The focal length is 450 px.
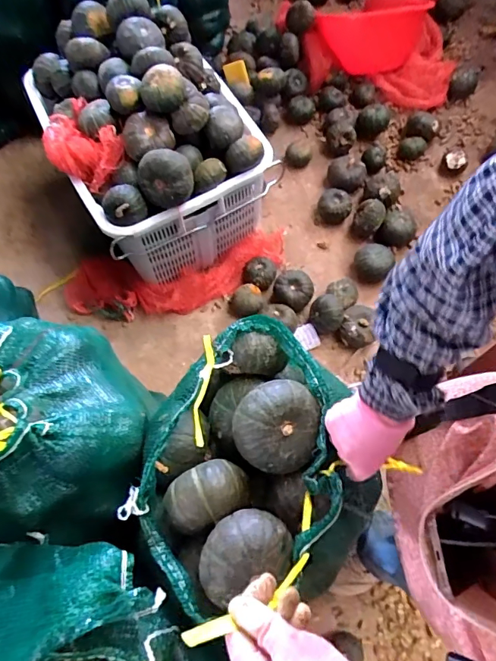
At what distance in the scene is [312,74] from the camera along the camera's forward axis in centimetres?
151.9

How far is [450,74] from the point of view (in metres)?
1.543

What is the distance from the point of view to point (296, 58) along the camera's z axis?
1.573 m

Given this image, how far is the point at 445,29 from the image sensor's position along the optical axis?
5.416ft

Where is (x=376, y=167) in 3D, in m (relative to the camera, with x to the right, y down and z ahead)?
(0.422, -0.537, 1.471)

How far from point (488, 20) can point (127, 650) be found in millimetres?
2229

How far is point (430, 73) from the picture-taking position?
157.1 centimetres

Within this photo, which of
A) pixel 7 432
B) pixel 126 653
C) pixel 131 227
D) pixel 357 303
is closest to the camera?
pixel 126 653

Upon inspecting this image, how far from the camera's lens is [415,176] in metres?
1.474

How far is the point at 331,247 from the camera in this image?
1.371 metres

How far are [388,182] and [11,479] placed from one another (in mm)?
1303

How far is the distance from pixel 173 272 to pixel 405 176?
2.733ft

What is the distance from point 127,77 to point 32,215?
0.658m

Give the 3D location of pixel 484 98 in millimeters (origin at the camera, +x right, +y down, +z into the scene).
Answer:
(819, -803, 1553)

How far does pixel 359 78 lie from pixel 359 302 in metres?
0.859

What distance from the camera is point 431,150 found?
1.503 meters

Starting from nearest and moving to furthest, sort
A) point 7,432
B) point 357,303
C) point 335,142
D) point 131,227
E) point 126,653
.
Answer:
point 126,653 < point 7,432 < point 131,227 < point 357,303 < point 335,142

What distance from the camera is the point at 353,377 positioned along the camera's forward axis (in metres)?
1.209

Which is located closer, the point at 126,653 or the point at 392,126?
the point at 126,653

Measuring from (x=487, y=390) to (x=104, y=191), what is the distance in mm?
841

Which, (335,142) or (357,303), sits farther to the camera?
(335,142)

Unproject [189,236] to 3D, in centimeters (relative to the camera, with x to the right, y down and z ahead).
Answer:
(-14.8, -23.6, 112.8)

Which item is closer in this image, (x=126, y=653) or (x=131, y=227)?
(x=126, y=653)
